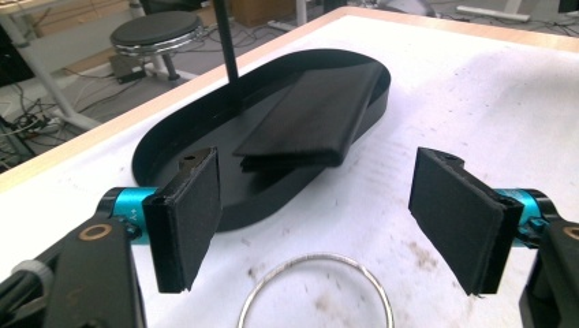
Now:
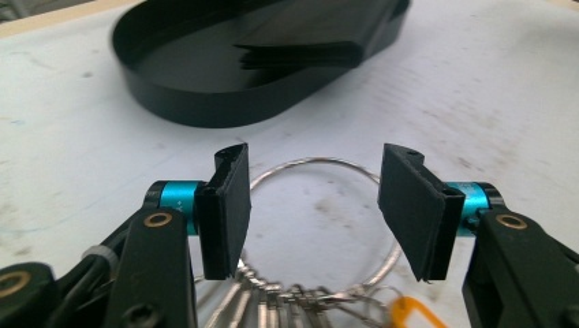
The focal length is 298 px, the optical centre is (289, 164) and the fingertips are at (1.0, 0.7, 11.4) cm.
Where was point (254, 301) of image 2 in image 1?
out of view
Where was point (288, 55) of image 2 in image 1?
[279, 160]
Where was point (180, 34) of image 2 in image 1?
[191, 140]
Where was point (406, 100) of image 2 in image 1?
[396, 177]
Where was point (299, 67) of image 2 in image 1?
[290, 169]
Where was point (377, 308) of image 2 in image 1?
out of view
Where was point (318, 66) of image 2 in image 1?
[306, 167]
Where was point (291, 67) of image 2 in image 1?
[284, 168]
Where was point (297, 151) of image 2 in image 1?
[296, 247]
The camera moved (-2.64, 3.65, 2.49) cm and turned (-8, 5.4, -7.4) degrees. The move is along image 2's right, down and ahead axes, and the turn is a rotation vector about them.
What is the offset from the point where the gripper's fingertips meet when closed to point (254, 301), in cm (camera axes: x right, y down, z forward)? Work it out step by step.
In image 1: out of view, so can't triangulate
Depth by eye ≈ 12.9 cm
Right of the camera = (x − centre x) × depth / focal length = (254 − 289) × 12.9 / 298 = -1.5 cm
Down from the camera = (y − centre y) × depth / focal length = (301 − 164) × 12.9 / 298 = 5.9 cm
From the fingertips = (right, down, depth) − fingertips = (-1.5, 5.9, 12.9) − (1.0, 0.7, 11.4) = (-2.5, 5.2, 1.5) cm
Would closing now pinch that exact spot? no
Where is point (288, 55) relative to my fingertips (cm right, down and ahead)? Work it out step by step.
In image 1: (279, 160)
Lens distortion: small
Corrected for the turn = (279, 160) rotated by (8, -5.4, 7.4) degrees = (254, 115)
Disparity in y = 115 − 55 = 60 px
Pixels from centre = 115 − 164 = -49 px
Depth = (focal length × move down − pixels from centre × move ahead) / disparity = (298 × 3.65 − (-49) × 2.49) / 60 = (1087.7 − (-122.01)) / 60 = 1209.71 / 60 = 20.2 cm
Right of the camera = (x − centre x) × depth / focal length = (288 − 289) × 20.2 / 298 = -0.1 cm
Down from the camera = (y − centre y) × depth / focal length = (55 − 164) × 20.2 / 298 = -7.4 cm
From the fingertips = (right, down, depth) − fingertips = (-0.1, -7.4, 20.2) − (1.0, 0.7, 11.4) = (-1.1, -8.1, 8.8) cm
Would closing now pinch that exact spot? no
